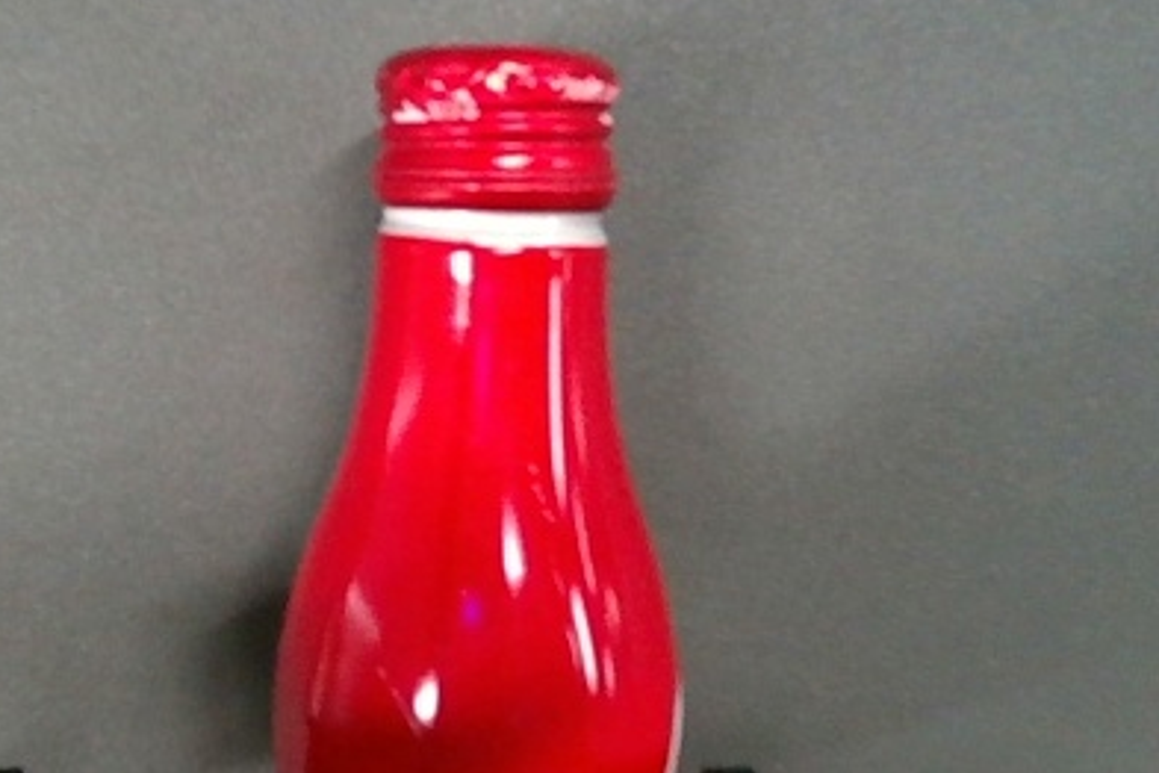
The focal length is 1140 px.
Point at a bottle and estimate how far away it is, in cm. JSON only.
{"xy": [479, 665], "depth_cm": 12.1}
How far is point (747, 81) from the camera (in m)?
0.157
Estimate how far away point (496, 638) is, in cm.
12.1
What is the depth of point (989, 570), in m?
0.170
